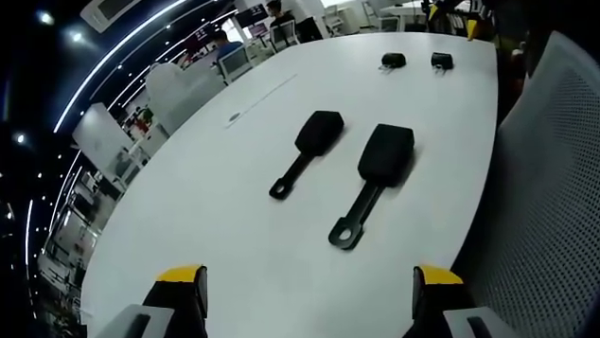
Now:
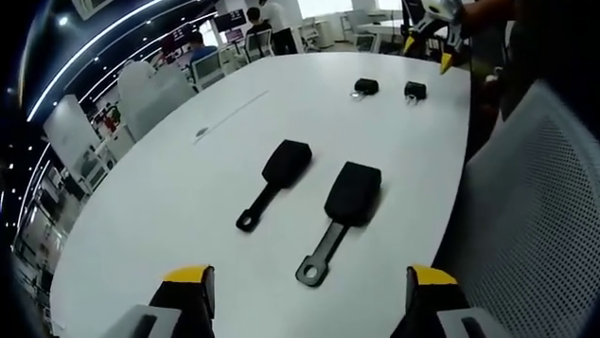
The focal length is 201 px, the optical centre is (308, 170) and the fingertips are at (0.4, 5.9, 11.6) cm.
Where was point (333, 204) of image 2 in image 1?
[366, 165]
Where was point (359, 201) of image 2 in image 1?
[392, 161]
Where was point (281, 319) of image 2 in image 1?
[312, 286]
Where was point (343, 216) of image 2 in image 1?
[376, 177]
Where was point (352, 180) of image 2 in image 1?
[384, 141]
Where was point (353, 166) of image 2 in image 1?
[385, 127]
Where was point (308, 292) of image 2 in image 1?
[342, 255]
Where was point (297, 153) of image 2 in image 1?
[329, 122]
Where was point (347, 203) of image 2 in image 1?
[380, 164]
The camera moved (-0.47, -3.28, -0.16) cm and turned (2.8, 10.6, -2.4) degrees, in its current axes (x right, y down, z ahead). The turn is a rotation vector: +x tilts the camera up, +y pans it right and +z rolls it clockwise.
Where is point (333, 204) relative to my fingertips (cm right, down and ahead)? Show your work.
In image 1: (366, 165)
Lens distortion: small
Corrected for the turn = (366, 165) rotated by (-2.8, -10.6, 2.4) degrees = (327, 176)
Shift in y = 176 − 204 = -28 px
Pixels from centre = 176 − 170 = 6 px
Depth = (focal length × move down − pixels from centre × move ahead) / shift = (201 × (-3.28) − 6 × (-0.16)) / (-28) = (-659.28 − (-0.96)) / (-28) = -658.32 / (-28) = 23.5 cm
Right of the camera = (x − centre x) × depth / focal length = (333 − 308) × 23.5 / 201 = 2.9 cm
Down from the camera = (y − centre y) × depth / focal length = (204 − 170) × 23.5 / 201 = 4.0 cm
Offset = (right, down, depth) − fingertips = (2.9, 4.0, 23.5) − (0.4, 5.9, 11.6) = (2.5, -1.9, 11.9) cm
Between the fingers? no
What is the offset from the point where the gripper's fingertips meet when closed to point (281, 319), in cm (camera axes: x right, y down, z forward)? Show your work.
In image 1: (312, 286)
Lens distortion: too large to triangulate
Estimated depth ≈ 16.6 cm
Right of the camera ≈ -2.8 cm
Down from the camera ≈ 15.5 cm
Offset = (right, down, depth) − fingertips = (-2.8, 15.5, 16.6) − (0.4, 5.9, 11.6) = (-3.2, 9.6, 5.0) cm
Between the fingers? no
